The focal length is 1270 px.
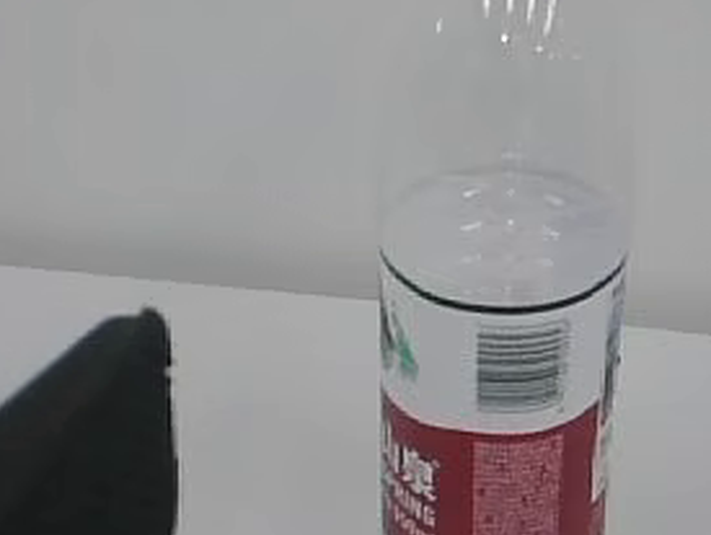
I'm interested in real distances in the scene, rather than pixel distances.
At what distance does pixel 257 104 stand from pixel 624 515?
214 millimetres

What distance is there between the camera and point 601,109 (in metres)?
0.474

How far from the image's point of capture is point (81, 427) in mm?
100

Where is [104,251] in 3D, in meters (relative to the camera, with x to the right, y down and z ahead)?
(-0.107, -0.008, 0.567)

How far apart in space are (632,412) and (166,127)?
0.217m

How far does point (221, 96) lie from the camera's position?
1.677ft

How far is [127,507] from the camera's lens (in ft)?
0.367

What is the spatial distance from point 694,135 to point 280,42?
164 millimetres

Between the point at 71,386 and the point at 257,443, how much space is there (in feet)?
1.149

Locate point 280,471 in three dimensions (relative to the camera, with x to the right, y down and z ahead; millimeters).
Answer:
(-24, 66, 439)

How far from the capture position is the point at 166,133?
0.526 m

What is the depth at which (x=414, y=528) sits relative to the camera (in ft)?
1.128

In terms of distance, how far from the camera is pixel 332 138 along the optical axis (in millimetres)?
511

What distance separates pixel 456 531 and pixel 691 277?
0.214 metres

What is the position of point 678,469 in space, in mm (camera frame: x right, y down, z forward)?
(109, 68, 431)

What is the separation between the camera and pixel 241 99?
0.510m

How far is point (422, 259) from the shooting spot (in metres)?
0.300

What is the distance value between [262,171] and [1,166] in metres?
0.112
